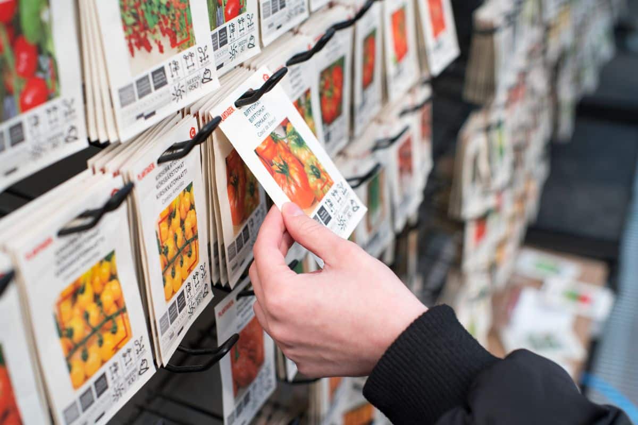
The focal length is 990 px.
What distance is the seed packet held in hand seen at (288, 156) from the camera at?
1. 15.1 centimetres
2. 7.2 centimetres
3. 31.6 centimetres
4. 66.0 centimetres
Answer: 4. 66.0 centimetres
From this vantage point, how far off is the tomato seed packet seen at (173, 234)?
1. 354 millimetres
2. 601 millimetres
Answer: 2. 601 millimetres
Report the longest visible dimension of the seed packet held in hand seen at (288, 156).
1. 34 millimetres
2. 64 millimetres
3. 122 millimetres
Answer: 3. 122 millimetres
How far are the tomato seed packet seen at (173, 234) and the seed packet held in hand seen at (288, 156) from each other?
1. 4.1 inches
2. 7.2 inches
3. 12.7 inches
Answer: 1. 4.1 inches
